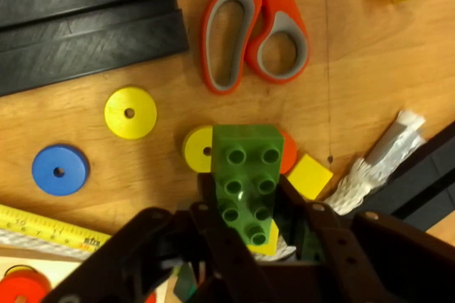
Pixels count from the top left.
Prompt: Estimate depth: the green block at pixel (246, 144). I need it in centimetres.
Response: 14.4

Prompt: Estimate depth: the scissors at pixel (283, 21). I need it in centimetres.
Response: 21.6

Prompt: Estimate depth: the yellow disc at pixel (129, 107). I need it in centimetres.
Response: 21.7

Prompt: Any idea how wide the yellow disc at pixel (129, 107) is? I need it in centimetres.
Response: 3.6

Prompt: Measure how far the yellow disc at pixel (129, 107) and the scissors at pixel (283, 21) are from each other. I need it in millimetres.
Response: 123

